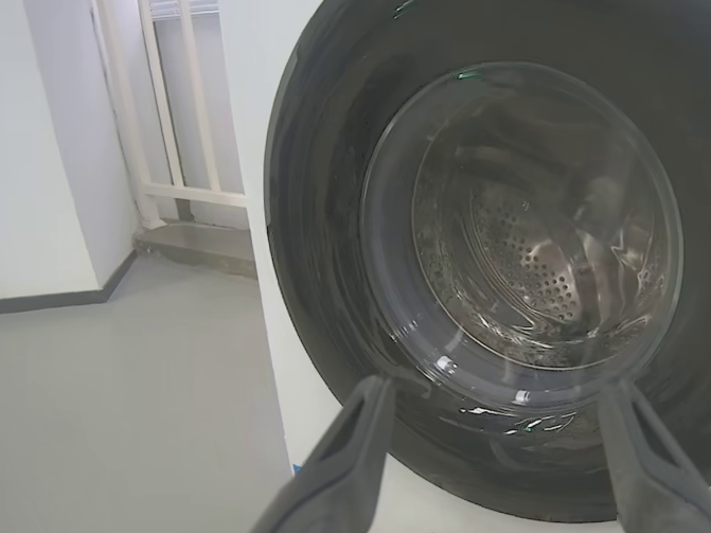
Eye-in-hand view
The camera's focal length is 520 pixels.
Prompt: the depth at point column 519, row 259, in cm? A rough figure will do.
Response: Depth: 47cm.

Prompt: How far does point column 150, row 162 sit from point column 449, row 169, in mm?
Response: That's roughly 1939mm.

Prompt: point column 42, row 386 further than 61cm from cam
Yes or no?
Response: yes

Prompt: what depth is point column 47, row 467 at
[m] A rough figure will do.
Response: Roughly 0.98m from the viewpoint.

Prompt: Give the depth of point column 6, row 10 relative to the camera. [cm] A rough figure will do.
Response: Approximately 149cm.

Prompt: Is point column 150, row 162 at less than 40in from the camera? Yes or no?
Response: no

